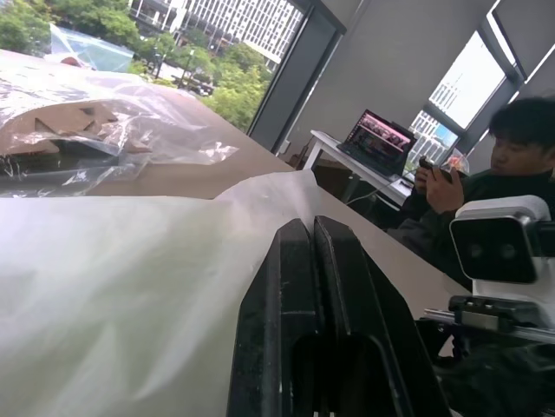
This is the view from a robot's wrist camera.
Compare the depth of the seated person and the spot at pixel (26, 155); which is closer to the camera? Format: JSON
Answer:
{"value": "spot at pixel (26, 155)"}
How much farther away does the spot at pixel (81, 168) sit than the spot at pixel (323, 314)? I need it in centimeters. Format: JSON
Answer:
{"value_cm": 24.8}
